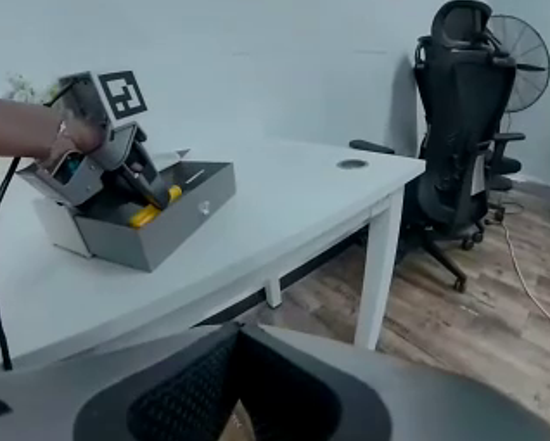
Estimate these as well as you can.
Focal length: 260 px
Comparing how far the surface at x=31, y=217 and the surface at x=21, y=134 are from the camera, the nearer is the surface at x=21, y=134.
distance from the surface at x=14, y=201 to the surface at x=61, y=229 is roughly 17.3 inches
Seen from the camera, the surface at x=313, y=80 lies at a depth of 40.8 inches.
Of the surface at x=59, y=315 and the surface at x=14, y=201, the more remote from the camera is the surface at x=14, y=201.
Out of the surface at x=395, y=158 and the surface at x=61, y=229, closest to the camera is the surface at x=61, y=229.
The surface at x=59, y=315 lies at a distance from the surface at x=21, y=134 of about 7.4 inches.
